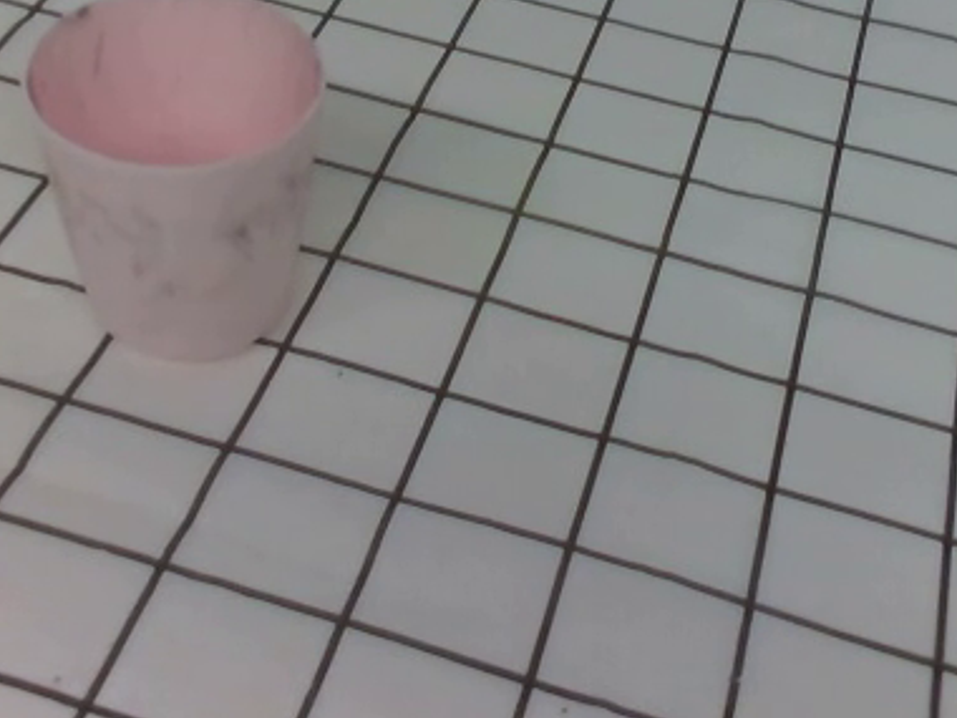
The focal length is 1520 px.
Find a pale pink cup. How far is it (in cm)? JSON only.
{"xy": [177, 102], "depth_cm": 42.7}
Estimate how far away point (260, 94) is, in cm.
42.2
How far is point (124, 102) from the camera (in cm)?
41.9
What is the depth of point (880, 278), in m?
0.483
